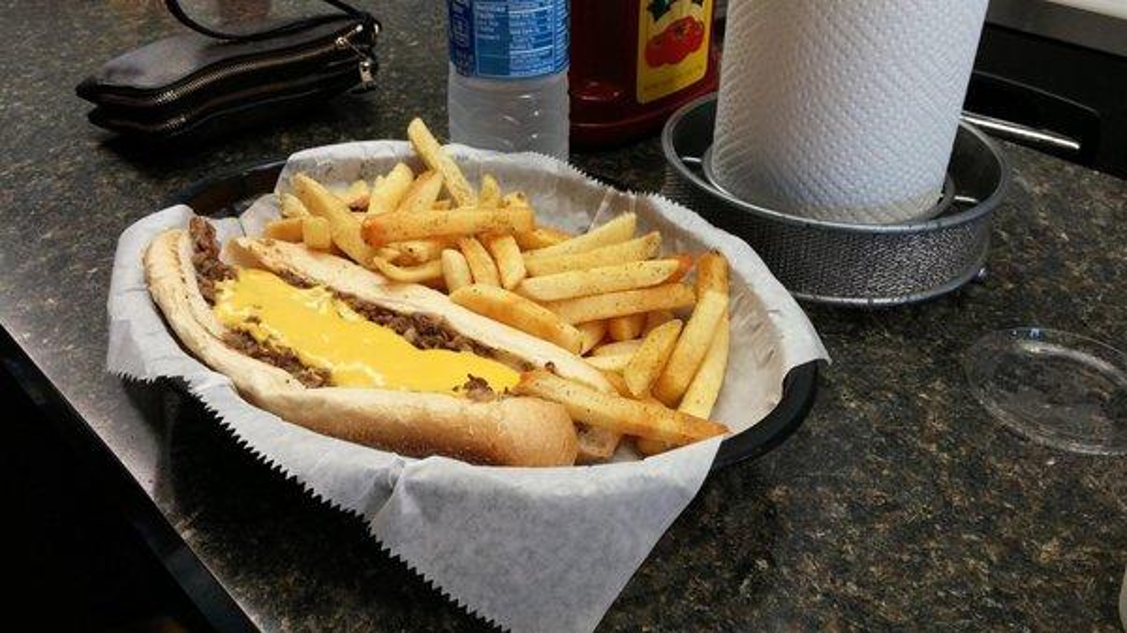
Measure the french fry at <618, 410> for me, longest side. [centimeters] 8.7 centimeters
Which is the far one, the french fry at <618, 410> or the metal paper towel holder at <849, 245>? the metal paper towel holder
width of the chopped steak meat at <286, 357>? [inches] 1.7 inches
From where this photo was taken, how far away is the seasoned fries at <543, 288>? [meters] 0.713 meters
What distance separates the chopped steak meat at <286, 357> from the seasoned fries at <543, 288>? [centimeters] 12.2 centimeters
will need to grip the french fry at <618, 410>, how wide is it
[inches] 0.6 inches
